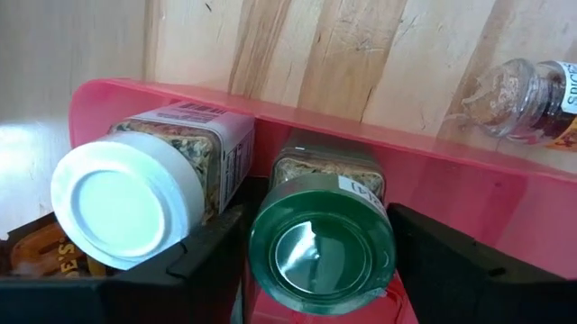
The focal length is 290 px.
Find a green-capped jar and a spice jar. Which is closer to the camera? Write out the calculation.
Green-capped jar: at (323, 256), depth ≈ 8.4 cm
Spice jar: at (519, 104), depth ≈ 13.3 cm
Compare the depths: 8.4 < 13.3
Closer to the camera: green-capped jar
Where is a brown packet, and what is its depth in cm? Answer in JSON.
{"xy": [41, 253], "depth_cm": 10.3}
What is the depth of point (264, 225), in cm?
8.5
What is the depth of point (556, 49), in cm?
15.4
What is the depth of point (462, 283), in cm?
6.6
